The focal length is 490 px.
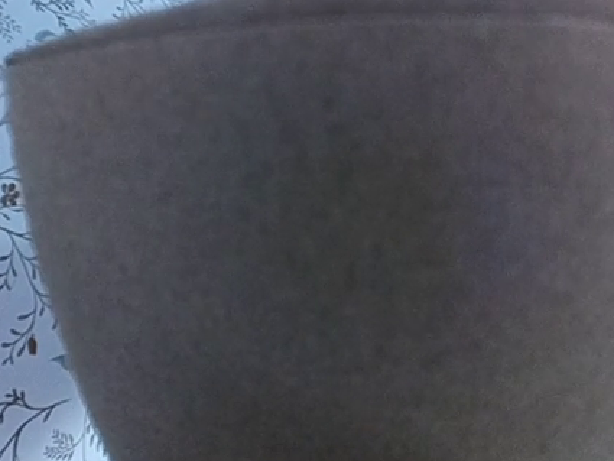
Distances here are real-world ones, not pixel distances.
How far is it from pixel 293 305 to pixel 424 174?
1.8 centimetres

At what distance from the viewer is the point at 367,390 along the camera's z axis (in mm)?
49

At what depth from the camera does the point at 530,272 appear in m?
0.042

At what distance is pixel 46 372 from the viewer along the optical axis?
0.269m

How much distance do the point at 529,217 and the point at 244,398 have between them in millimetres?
35

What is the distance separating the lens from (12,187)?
26.9cm

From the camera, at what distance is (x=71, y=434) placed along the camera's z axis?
273 millimetres

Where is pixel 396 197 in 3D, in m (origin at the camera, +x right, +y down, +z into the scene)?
(0.008, -0.003, 0.043)

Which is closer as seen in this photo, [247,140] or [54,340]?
[247,140]

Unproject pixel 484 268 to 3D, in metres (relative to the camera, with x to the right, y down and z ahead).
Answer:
(0.016, 0.004, 0.043)

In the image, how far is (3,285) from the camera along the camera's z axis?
0.828ft

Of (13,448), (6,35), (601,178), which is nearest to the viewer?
(601,178)

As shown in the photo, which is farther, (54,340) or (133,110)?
(54,340)

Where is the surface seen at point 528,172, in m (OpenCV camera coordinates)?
(0.019, -0.005, 0.040)

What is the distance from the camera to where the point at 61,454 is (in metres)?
0.260

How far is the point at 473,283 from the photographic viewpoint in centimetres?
4.4

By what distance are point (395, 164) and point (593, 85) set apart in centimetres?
1.9

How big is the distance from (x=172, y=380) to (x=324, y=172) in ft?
0.099

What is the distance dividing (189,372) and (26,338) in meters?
0.264

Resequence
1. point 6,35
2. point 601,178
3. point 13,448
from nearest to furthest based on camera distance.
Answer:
point 601,178 < point 13,448 < point 6,35

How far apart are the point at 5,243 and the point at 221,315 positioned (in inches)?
10.67

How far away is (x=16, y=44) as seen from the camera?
28.0cm
